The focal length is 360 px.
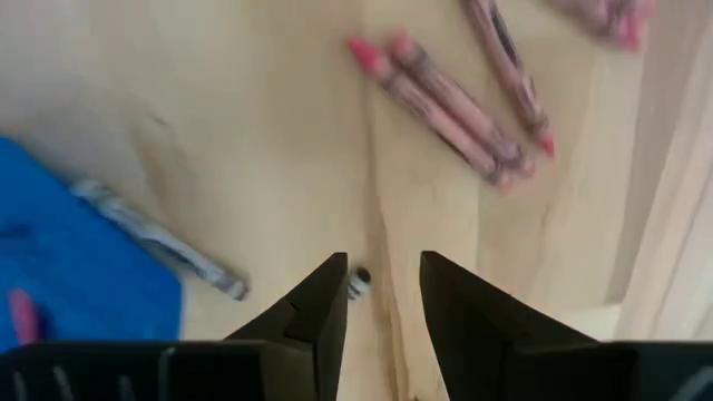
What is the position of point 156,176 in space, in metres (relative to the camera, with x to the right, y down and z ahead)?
(-0.079, -0.011, 0.143)

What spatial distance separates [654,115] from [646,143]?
0.042ft

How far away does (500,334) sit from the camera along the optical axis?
0.201 feet

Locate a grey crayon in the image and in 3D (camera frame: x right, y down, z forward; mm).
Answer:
[162,240], at (-82, 15, 152)

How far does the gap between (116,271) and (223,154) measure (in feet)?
0.20

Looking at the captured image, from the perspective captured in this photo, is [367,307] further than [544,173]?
Yes

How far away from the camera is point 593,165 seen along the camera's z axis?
16.7 cm

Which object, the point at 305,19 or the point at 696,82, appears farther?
the point at 696,82

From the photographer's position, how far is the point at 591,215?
0.18 m

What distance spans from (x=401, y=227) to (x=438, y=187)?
25mm

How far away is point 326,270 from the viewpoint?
0.09 meters

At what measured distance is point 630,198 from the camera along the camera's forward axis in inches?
7.02

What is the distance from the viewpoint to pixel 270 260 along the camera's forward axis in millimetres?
167

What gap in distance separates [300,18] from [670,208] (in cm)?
20.3

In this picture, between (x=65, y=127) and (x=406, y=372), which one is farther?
(x=406, y=372)

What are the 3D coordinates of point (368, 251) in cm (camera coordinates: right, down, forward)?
(0.6, 2.3, 17.2)

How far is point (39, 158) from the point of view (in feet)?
0.44

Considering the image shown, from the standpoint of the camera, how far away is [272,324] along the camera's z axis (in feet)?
0.20
